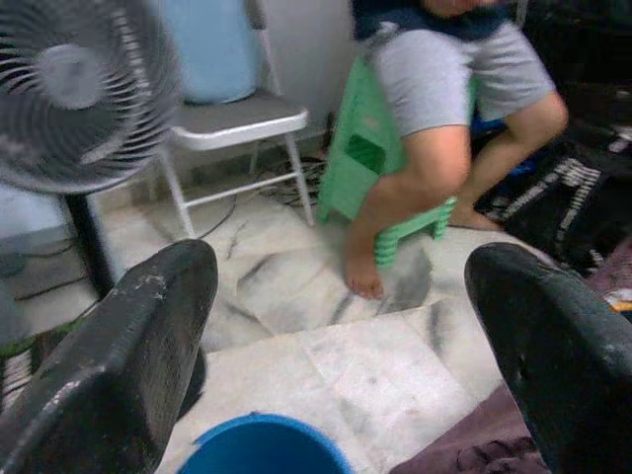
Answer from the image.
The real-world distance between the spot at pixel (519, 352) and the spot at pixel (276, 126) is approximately 107.4 cm.
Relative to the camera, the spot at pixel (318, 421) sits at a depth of 84.5 cm.
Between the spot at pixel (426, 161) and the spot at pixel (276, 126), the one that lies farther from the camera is the spot at pixel (276, 126).
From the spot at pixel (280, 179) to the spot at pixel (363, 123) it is 31.3 cm.
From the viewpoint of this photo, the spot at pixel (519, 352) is 7.9 cm away.
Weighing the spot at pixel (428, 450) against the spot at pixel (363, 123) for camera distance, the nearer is the spot at pixel (428, 450).
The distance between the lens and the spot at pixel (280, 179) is 127.6 cm.
